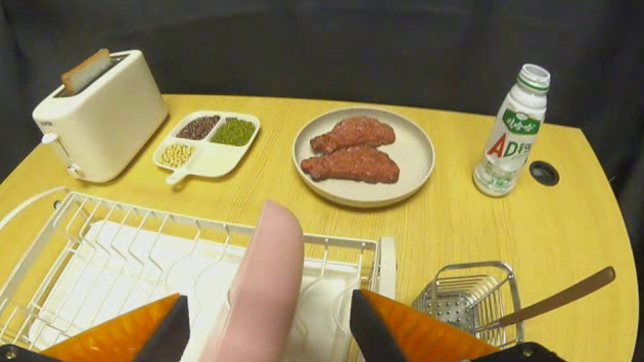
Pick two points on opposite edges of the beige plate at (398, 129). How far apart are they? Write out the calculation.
Physical span ≈ 20.2 cm
Edge pixels: (293, 156), (433, 156)
Apparent span = 433 − 293 = 140 px
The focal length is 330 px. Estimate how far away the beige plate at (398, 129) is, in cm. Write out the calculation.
Depth = focal length × physical span / apparent span = 330 × 20.2 / 140 = 47.6 cm
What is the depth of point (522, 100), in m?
0.282
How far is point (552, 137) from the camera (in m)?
0.442
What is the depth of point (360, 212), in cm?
39.7
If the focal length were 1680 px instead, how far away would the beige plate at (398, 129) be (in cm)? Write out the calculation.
Depth = focal length × physical span / apparent span = 1680 × 20.2 / 140 = 242.4 cm
